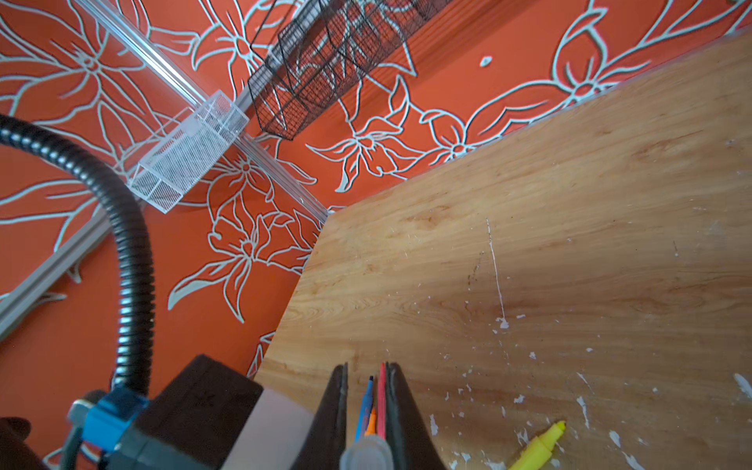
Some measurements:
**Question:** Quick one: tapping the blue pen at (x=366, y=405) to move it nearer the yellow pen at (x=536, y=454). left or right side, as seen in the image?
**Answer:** left

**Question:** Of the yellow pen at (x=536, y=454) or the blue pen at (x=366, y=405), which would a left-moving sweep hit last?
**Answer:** the blue pen

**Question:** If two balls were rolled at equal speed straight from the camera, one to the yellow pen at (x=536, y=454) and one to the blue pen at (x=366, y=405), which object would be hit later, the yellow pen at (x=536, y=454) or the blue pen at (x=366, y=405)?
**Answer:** the blue pen

